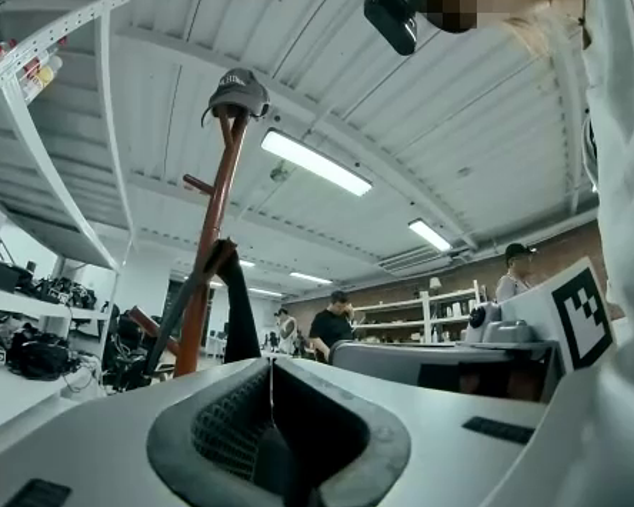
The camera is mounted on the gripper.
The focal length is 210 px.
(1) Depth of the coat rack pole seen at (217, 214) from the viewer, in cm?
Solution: 34 cm
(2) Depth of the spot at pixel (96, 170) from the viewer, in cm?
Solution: 83 cm
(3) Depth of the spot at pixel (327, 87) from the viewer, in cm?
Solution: 155 cm
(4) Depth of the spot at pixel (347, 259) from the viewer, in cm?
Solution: 464 cm
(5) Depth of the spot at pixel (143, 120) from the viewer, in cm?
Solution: 153 cm
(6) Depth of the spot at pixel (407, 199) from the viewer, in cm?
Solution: 295 cm
